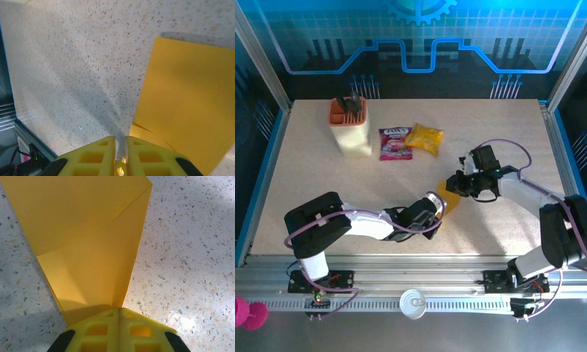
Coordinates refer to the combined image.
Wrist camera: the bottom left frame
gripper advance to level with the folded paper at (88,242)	3.7 cm
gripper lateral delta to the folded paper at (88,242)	left: 2.4 cm
